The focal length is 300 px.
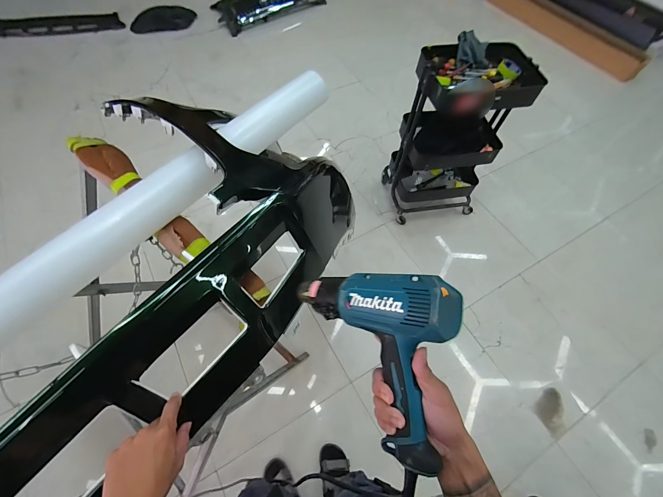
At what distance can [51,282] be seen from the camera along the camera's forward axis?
493 mm

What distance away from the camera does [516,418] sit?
1.251 metres

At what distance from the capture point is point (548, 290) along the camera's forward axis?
1639 mm

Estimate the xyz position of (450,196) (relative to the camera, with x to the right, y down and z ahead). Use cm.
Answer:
(66.7, -29.5, 168.8)

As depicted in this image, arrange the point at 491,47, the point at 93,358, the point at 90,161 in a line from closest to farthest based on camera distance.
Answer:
the point at 93,358, the point at 90,161, the point at 491,47

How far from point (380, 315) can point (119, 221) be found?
0.466 m

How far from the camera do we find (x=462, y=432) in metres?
0.322

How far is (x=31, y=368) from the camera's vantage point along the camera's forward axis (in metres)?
0.591

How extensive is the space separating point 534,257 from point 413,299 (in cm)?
172.0

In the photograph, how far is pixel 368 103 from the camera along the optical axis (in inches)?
86.57

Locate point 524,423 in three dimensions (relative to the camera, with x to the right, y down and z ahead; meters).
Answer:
(0.799, 0.724, 1.244)

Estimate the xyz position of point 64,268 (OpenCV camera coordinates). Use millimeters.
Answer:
(-442, 33, 498)

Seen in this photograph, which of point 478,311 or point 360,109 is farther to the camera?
point 360,109

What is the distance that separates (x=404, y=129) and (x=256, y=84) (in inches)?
61.34

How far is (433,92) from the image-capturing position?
43.83 inches

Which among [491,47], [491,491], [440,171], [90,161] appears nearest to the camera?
[491,491]

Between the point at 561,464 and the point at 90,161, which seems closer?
the point at 90,161

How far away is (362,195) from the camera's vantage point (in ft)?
5.931

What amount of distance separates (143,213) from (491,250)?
67.59 inches

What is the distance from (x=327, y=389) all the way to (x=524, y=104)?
1.432m

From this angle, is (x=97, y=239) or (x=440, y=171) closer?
(x=97, y=239)

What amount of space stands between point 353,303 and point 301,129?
6.121 feet

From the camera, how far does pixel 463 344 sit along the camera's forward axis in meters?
1.358
